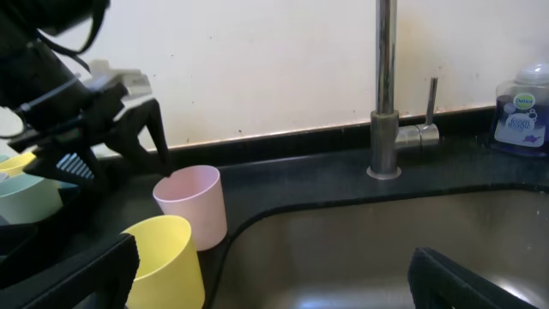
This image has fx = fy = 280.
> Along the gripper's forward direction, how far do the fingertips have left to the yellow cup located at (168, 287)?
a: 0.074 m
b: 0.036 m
a: 0.074 m
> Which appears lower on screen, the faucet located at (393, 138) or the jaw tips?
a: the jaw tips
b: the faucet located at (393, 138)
a: the jaw tips
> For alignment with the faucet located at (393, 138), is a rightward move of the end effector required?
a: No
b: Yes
b: Yes
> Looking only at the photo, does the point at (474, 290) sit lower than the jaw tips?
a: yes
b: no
a: yes
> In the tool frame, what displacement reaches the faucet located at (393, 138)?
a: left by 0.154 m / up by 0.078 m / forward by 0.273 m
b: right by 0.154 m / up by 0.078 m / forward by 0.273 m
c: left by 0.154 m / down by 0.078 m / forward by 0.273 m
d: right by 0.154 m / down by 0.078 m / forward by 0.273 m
d: right by 0.154 m / down by 0.078 m / forward by 0.273 m
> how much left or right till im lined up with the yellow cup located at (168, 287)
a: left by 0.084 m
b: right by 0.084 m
a: left by 0.084 m
